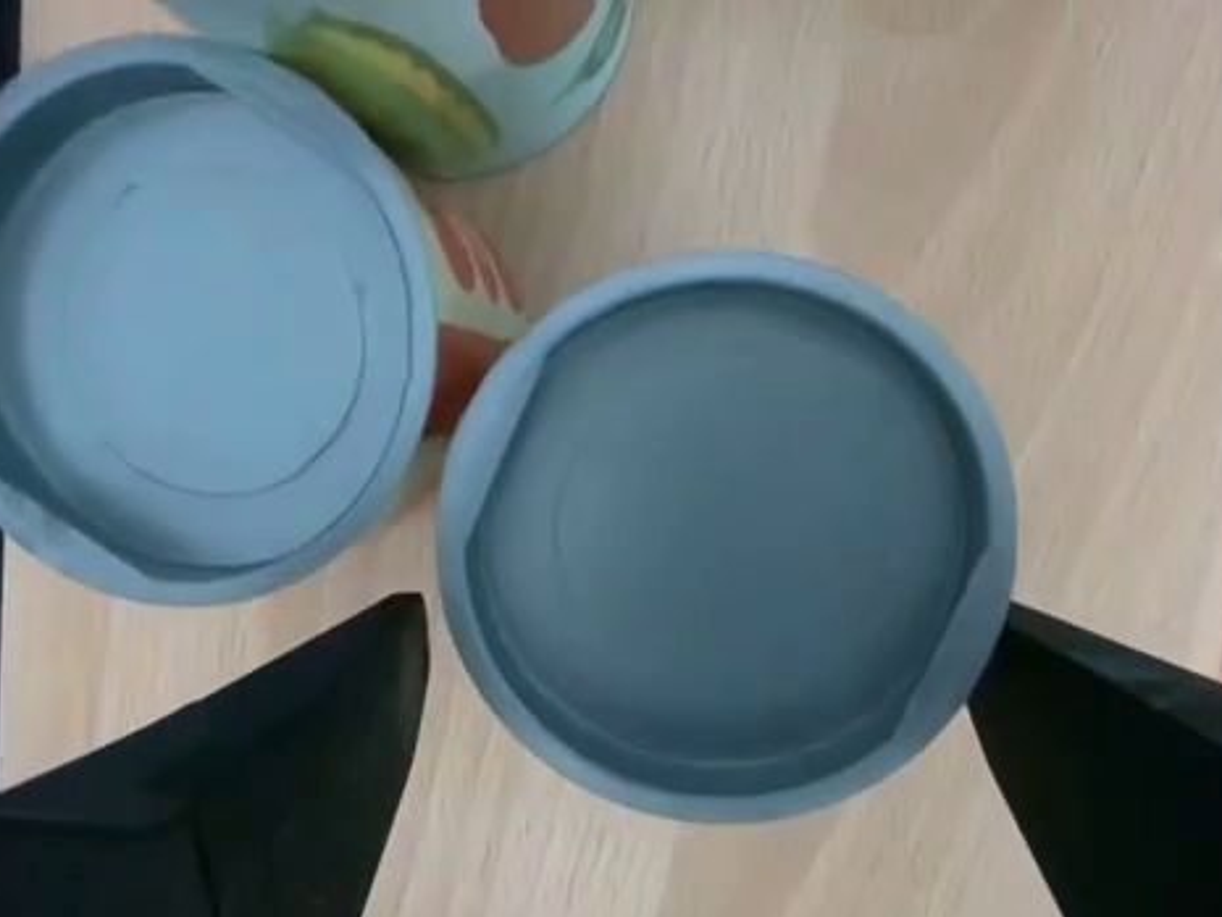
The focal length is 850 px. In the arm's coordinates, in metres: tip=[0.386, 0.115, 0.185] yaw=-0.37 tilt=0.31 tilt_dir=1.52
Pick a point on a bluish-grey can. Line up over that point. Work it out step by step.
Bluish-grey can: at (726, 534)
Where the gripper would land: (704, 623)
Gap right in the picture ≈ 0.003 m
Gap up in the picture ≈ 0.013 m
Picture right, in the arm's axes = (cos(yaw), sin(yaw)) = (cos(-0.37), sin(-0.37)) = (0.932, -0.362)
Picture up, in the arm's axes = (-sin(yaw), cos(yaw)) = (0.362, 0.932)
Move = gap right × picture right + gap up × picture up = 0.003 × (0.932, -0.362) + 0.013 × (0.362, 0.932) = (0.008, 0.011) m
Target = tip + move = (0.386, 0.115) + (0.008, 0.011) = (0.394, 0.126) m
Length of the move = √(0.008² + 0.011²) = 0.014 m
Lined up before the move (within 0.02 m)? 0.014 < 0.02, so yes
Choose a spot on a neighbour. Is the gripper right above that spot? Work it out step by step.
Neighbour: at (180, 311)
Where the gripper would land: (704, 623)
Gap right in the picture ≈ -0.066 m
Gap up in the picture ≈ 0.039 m
Picture right, in the arm's axes = (cos(yaw), sin(yaw)) = (cos(-0.37), sin(-0.37)) = (0.932, -0.362)
Picture up, in the arm's axes = (-sin(yaw), cos(yaw)) = (0.362, 0.932)
Move = gap right × picture right + gap up × picture up = -0.066 × (0.932, -0.362) + 0.039 × (0.362, 0.932) = (-0.047, 0.060) m
Target = tip + move = (0.386, 0.115) + (-0.047, 0.060) = (0.339, 0.175) m
Length of the move = √((-0.047)² + 0.060²) = 0.076 m
Lined up (within 0.02 m)? 0.076 ≥ 0.02, so no
